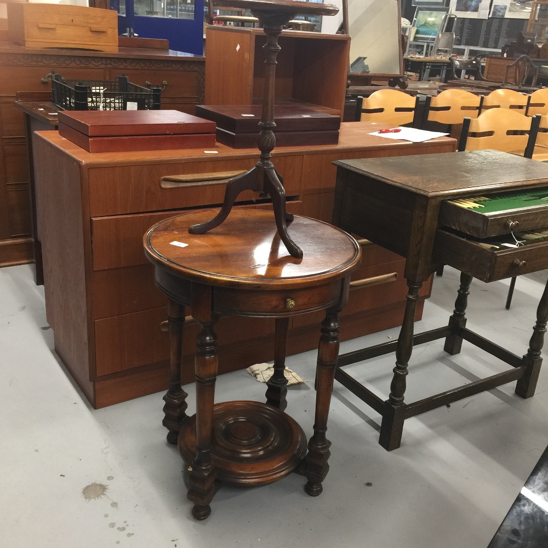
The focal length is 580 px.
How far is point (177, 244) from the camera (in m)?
1.501
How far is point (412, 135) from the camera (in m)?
2.516
